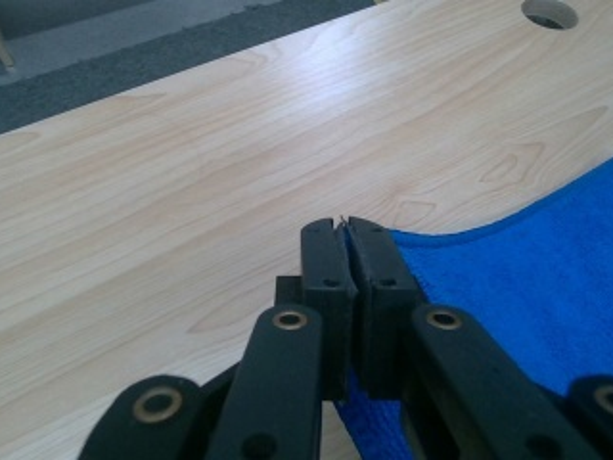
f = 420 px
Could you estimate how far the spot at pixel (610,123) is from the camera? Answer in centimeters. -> Approx. 29.8 cm
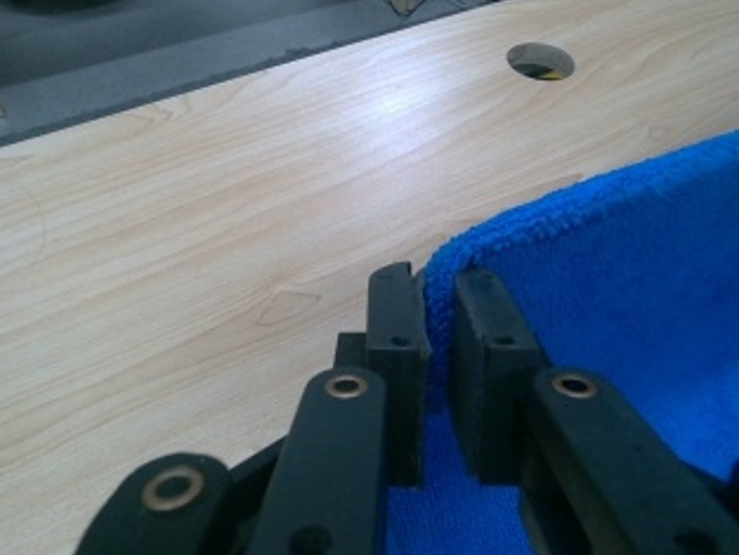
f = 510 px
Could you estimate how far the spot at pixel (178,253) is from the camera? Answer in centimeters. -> Approx. 25.8 cm
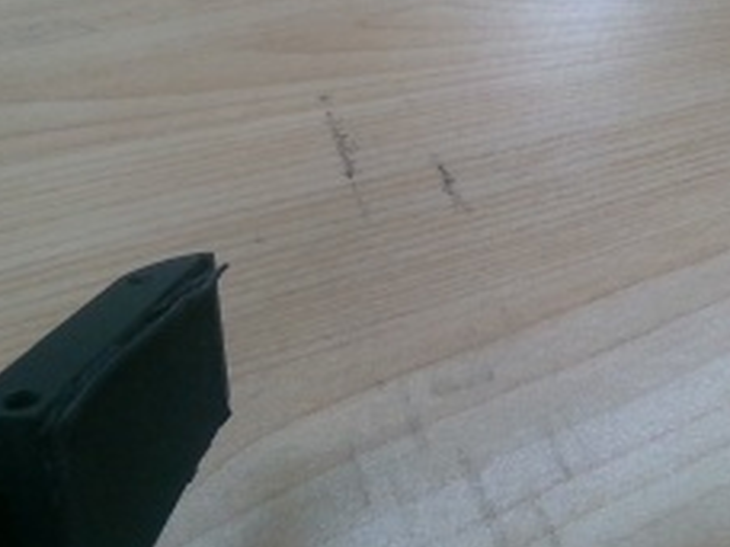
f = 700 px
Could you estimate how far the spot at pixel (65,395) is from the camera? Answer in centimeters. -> Approx. 6.6 cm
